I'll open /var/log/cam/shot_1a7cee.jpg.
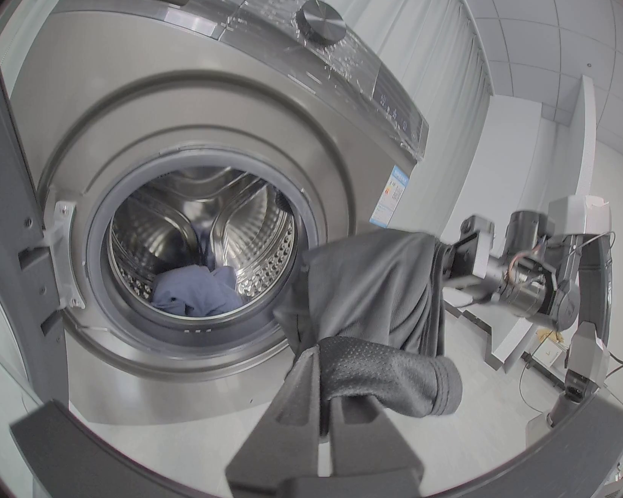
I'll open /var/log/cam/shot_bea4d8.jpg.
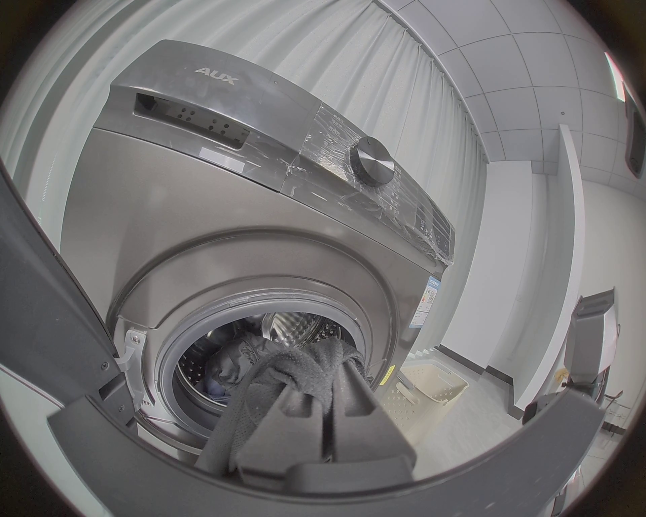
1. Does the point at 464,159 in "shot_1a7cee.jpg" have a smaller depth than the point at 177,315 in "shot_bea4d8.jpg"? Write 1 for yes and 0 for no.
0
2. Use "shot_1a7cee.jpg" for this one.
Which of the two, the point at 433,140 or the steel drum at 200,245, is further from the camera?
The point at 433,140
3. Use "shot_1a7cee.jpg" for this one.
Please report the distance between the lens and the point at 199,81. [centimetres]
About 13.2 cm
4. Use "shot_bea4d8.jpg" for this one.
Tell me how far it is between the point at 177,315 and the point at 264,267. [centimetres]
About 10.5 cm
